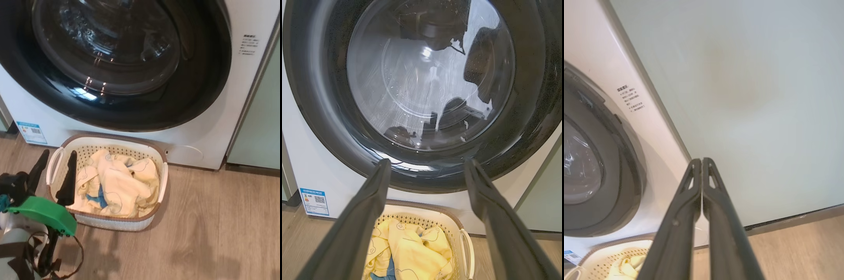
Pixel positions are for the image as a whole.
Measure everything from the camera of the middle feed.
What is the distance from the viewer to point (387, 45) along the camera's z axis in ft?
1.05

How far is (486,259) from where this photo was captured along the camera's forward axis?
21.99 inches

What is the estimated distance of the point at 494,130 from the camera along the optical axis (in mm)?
360

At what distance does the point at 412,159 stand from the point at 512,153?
198 mm

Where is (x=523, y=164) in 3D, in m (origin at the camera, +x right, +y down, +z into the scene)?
(0.229, 0.057, 0.422)

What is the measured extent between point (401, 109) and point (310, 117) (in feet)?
0.54

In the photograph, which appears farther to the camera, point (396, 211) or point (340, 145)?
point (396, 211)

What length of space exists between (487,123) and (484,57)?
0.12 m

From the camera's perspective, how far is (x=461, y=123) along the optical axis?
38.3 centimetres

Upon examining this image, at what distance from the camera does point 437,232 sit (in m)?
0.49

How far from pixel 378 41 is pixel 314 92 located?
0.455 feet

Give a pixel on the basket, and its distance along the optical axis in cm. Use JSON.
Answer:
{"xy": [466, 249], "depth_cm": 42.8}

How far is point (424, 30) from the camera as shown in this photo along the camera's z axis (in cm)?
30.6

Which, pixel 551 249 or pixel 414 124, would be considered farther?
pixel 551 249

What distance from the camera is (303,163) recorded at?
452 mm

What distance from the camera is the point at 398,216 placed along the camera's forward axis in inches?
20.55

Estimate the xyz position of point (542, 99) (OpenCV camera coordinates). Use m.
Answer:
(0.200, -0.067, 0.307)
